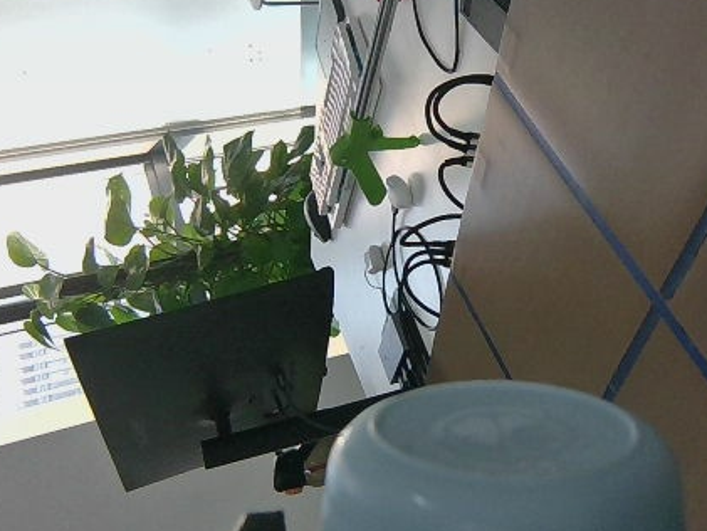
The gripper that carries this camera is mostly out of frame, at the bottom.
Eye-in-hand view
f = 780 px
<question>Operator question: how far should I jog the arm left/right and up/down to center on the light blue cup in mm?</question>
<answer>6 millimetres left / 25 millimetres up</answer>
